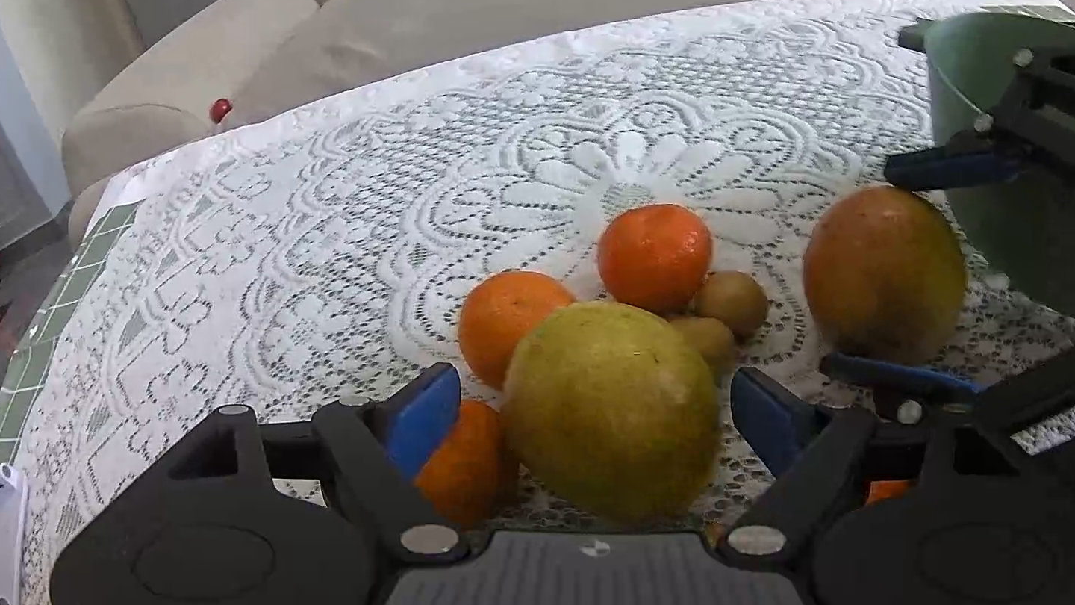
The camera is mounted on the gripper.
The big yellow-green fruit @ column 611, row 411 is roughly 0.06 m across.
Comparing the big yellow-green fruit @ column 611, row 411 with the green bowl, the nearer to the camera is the big yellow-green fruit.
